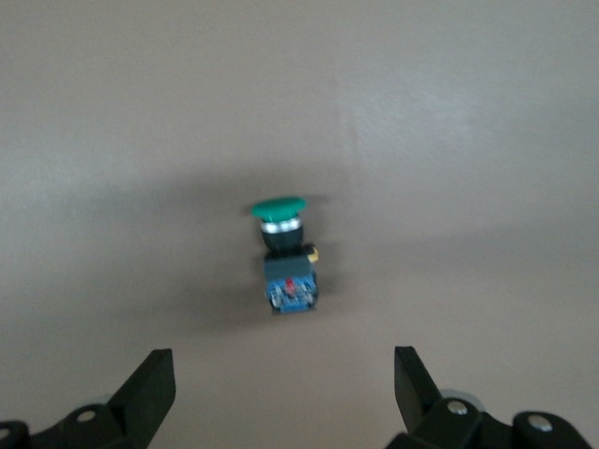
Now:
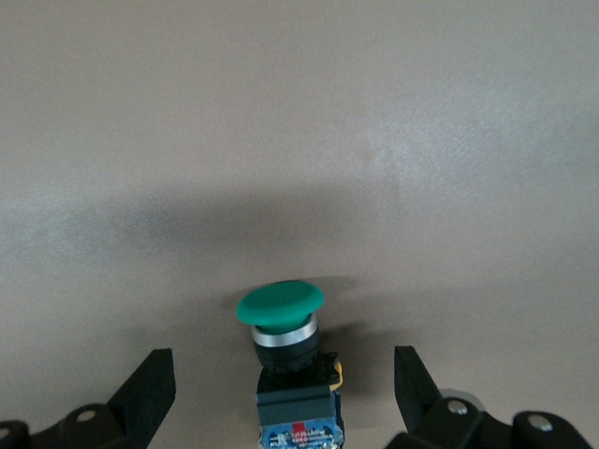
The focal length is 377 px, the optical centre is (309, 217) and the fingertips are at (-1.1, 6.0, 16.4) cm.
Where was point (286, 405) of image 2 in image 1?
[282, 267]
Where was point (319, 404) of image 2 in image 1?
[302, 266]
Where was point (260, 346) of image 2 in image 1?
[266, 233]
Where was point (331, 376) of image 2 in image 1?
[310, 252]
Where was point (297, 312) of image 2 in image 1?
[289, 210]
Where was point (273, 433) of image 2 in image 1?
[273, 286]
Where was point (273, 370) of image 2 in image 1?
[274, 248]
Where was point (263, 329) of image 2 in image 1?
[268, 221]
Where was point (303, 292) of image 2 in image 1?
[292, 202]
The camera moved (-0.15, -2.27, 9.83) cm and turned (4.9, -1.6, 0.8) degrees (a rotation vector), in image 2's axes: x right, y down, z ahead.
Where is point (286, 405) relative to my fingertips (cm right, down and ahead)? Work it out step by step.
In image 1: (282, 267)
Lens distortion: small
With the camera's turn undone = (282, 267) rotated by (-4.9, 1.6, -0.8) degrees = (293, 300)
Shift in y = 300 − 405 = -105 px
Pixels from centre = 300 − 217 = 83 px
Depth = (focal length × move down − pixels from centre × move ahead) ÷ shift = (377 × (-2.27) − 83 × 9.83) ÷ (-105) = (-855.79 − 815.89) ÷ (-105) = -1671.68 ÷ (-105) = 15.9 cm
Right of the camera = (x − centre x) × depth ÷ focal length = (286 − 309) × 15.9 ÷ 377 = -1.0 cm
Down from the camera = (y − centre y) × depth ÷ focal length = (405 − 217) × 15.9 ÷ 377 = 7.9 cm
From the fingertips = (right, down, depth) − fingertips = (-1.0, 7.9, 15.9) − (-1.1, 6.0, 16.4) = (0.1, 1.9, -0.5) cm
Would the fingertips close on that exact spot? no
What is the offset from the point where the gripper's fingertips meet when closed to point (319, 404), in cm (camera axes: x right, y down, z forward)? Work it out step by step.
In image 1: (302, 266)
Lens distortion: small
With the camera's turn undone = (302, 266) rotated by (-4.9, 1.6, -0.8) degrees = (313, 299)
Shift in y = 299 − 404 = -105 px
Pixels from centre = 299 − 217 = 82 px
Depth = (focal length × move down − pixels from centre × move ahead) ÷ shift = (377 × (-2.27) − 82 × 9.83) ÷ (-105) = (-855.79 − 806.06) ÷ (-105) = -1661.85 ÷ (-105) = 15.8 cm
Right of the camera = (x − centre x) × depth ÷ focal length = (319 − 309) × 15.8 ÷ 377 = 0.4 cm
Down from the camera = (y − centre y) × depth ÷ focal length = (404 − 217) × 15.8 ÷ 377 = 7.8 cm
From the fingertips = (right, down, depth) − fingertips = (0.4, 7.8, 15.8) − (-1.1, 6.0, 16.4) = (1.5, 1.8, -0.6) cm
Would the fingertips close on that exact spot? no
